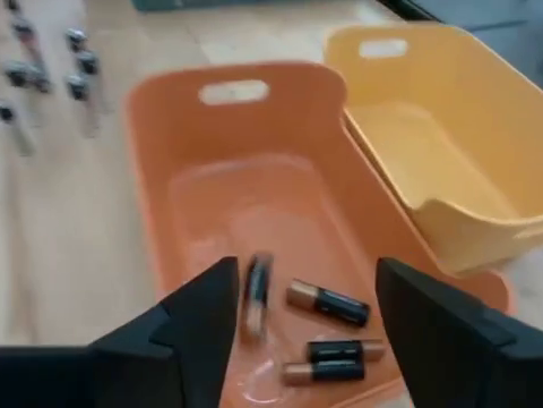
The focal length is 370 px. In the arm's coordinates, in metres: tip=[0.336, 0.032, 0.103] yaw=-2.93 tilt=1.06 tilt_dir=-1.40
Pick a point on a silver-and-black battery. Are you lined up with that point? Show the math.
Silver-and-black battery: at (3, 108)
Spot straight below the gripper: (280, 377)
Gap right in the image ≈ -0.188 m
Gap up in the image ≈ 0.149 m
Image right, in the arm's axes = (cos(yaw), sin(yaw)) = (cos(-2.93), sin(-2.93)) = (-0.978, -0.210)
Image up, in the arm's axes = (-sin(yaw), cos(yaw)) = (0.210, -0.978)
Move = gap right · image right + gap up · image up = -0.188 · (-0.978, -0.210) + 0.149 · (0.210, -0.978) = (0.215, -0.106) m
Target = tip + move = (0.336, 0.032) + (0.215, -0.106) = (0.551, -0.074) m
Distance to move = √(0.215² + (-0.106)²) = 0.240 m
Lined up (within 0.02 m)? 0.240 ≥ 0.02, so no
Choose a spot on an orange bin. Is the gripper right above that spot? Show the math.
Orange bin: at (259, 181)
Spot straight below the gripper: (280, 377)
Gap right in the image ≈ -0.016 m
Gap up in the image ≈ 0.137 m
Image right, in the arm's axes = (cos(yaw), sin(yaw)) = (cos(-2.93), sin(-2.93)) = (-0.978, -0.210)
Image up, in the arm's axes = (-sin(yaw), cos(yaw)) = (0.210, -0.978)
Move = gap right · image right + gap up · image up = -0.016 · (-0.978, -0.210) + 0.137 · (0.210, -0.978) = (0.044, -0.131) m
Target = tip + move = (0.336, 0.032) + (0.044, -0.131) = (0.380, -0.099) m
Distance to move = √(0.044² + (-0.131)²) = 0.138 m
Lined up (within 0.02 m)? 0.138 ≥ 0.02, so no
